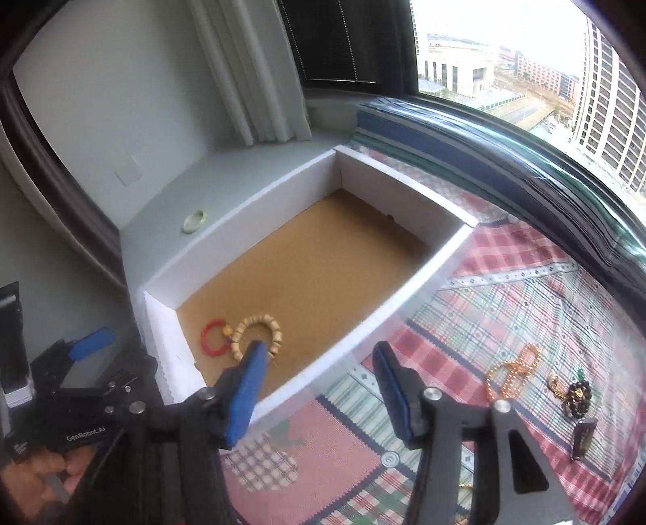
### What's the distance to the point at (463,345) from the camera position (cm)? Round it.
Approx. 30 cm

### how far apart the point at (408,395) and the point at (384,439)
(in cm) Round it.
Approx. 25 cm

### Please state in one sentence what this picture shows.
A wide-angle view shows a black gripper with blue-tipped jaws near an open white box holding two bracelets, beside a patchwork cloth with more beaded jewellery on it.

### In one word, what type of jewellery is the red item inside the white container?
Bracelet

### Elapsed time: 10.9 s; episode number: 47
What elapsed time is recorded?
10.9 s

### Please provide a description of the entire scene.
An open white box with a brown base sits near a window, with a red bracelet and a beige beaded bracelet inside it. To its right, further beaded jewellery lies on a patchwork cloth with plaid and checked patterns, while a pale green ring-shaped item rests on the grey surface to its left. Black gripper jaws with blue tips extend from the bottom of the image, and tall buildings are visible outside.

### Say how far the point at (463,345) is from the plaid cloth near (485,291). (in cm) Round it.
Approx. 10 cm

